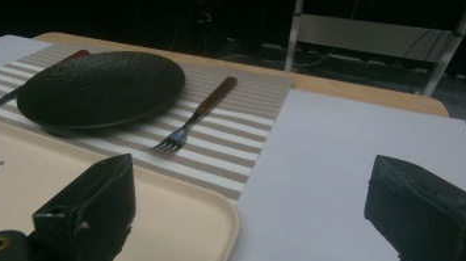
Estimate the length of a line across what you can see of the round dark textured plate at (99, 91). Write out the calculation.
Actual size ≈ 20.5 cm
Opposite edges: (17, 102), (184, 78)
Size in the image = √((184 - 17)² + (102 - 78)²) = 169 px
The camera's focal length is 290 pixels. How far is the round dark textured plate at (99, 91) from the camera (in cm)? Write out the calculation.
Distance = focal length · actual size / size in the image = 290 · 20.5 / 169 = 35.2 cm
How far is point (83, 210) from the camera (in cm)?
6.5
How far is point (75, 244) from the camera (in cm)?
6.2
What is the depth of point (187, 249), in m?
0.217
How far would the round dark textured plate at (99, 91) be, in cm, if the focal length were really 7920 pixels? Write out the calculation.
Distance = focal length · actual size / size in the image = 7920 · 20.5 / 169 = 960.7 cm
